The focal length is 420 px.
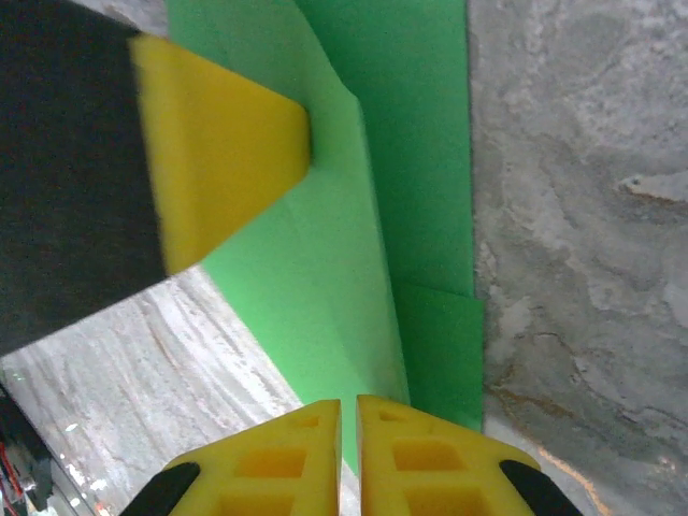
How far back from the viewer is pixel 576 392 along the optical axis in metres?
0.09

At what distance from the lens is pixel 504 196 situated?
0.09m

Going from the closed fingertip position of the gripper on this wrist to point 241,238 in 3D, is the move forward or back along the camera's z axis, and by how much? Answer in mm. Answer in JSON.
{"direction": "forward", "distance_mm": 35}

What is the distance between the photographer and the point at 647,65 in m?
0.07

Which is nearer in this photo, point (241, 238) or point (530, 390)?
point (530, 390)

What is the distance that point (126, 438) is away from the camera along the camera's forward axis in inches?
8.93

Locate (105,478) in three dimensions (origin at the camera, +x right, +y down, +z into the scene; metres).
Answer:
(-0.150, 0.138, 0.261)

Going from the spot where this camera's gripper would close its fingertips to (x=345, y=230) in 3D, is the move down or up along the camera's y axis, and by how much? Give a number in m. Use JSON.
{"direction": "up", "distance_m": 0.041}

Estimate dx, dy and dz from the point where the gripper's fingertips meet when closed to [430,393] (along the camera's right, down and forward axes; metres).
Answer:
(0.020, -0.002, 0.009)

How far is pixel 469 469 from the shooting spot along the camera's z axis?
0.06 m

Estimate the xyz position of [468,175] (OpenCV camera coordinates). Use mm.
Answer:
(26, -17, 88)

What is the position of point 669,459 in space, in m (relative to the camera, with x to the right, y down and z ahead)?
(0.060, 0.038, 0.078)

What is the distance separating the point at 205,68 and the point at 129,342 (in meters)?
0.17

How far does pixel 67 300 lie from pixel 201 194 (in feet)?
0.08

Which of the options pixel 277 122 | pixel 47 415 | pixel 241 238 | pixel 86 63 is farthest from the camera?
pixel 47 415

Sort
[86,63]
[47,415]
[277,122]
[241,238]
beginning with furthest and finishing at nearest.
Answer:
[47,415], [241,238], [277,122], [86,63]

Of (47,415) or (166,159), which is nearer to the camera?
(166,159)

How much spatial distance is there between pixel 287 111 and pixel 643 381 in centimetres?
8.4

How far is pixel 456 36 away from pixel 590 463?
92 millimetres

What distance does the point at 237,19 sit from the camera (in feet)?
0.34

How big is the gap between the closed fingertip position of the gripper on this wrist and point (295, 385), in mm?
43

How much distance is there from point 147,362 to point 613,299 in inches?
7.34

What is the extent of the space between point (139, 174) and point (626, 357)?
0.09 meters

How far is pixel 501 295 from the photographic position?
0.294 ft

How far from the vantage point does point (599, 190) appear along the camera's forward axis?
7.5cm

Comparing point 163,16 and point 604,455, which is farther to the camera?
point 163,16

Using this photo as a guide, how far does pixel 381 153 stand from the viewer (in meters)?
0.10
